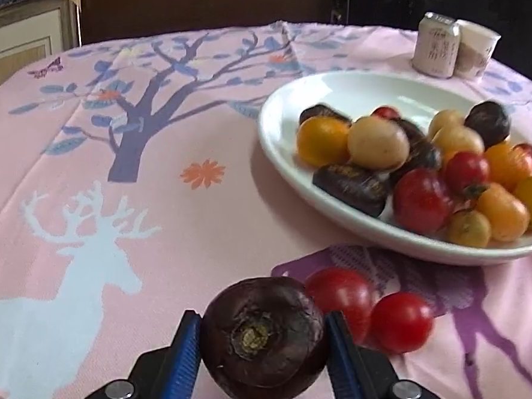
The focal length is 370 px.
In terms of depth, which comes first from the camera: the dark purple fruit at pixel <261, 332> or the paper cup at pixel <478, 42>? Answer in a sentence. Between the dark purple fruit at pixel <261, 332> and the paper cup at pixel <478, 42>, the one more in the foreground is the dark purple fruit.
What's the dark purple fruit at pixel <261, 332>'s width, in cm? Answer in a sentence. A gripper closing on the dark purple fruit at pixel <261, 332> needs an opening of about 3.9 centimetres.
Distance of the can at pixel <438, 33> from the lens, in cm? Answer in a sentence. From the lens, the can at pixel <438, 33> is about 42.4 centimetres away.
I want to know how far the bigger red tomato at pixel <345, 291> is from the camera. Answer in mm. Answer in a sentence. The bigger red tomato at pixel <345, 291> has a depth from the camera of 158 millimetres.
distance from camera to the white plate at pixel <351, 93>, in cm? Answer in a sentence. The depth of the white plate at pixel <351, 93> is 34.0 centimetres.
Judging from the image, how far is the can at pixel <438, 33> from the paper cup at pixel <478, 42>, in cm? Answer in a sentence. The Euclidean distance from the can at pixel <438, 33> to the paper cup at pixel <478, 42> measures 7.0 centimetres.
